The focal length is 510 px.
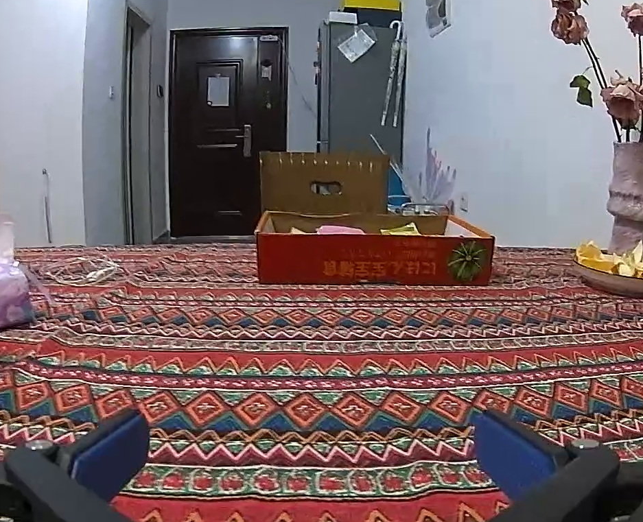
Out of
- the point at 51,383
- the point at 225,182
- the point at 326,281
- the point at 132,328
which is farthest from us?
the point at 225,182

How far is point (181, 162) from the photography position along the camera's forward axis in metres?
4.825

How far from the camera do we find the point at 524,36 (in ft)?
4.959

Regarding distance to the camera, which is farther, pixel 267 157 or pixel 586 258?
pixel 267 157

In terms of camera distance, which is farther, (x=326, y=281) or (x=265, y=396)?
(x=326, y=281)

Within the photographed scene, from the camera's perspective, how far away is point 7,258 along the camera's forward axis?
0.498m

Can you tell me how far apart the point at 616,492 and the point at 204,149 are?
16.478 feet

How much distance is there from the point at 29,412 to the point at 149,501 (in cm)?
14.3

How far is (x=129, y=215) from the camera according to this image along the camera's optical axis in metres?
3.775

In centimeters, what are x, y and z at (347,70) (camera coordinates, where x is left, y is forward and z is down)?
(-17.0, 316.5, -123.7)

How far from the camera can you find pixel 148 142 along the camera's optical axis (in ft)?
14.001

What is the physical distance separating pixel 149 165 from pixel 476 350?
4309mm

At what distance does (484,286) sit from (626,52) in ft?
2.579

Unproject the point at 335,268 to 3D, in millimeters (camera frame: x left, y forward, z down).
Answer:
(-18, 676, 10)

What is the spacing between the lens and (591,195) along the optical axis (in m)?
1.211

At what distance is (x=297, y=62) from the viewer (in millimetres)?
4715

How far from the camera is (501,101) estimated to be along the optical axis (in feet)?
5.780

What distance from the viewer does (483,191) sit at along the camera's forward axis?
1.970 metres

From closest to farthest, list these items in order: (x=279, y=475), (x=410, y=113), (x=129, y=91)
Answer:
1. (x=279, y=475)
2. (x=410, y=113)
3. (x=129, y=91)

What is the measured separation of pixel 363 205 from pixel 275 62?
369.4cm

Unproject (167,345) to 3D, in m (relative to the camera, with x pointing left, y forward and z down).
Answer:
(0.141, 0.450, 0.076)

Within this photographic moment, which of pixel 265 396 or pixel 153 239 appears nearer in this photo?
pixel 265 396

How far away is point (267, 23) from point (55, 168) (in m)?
2.786
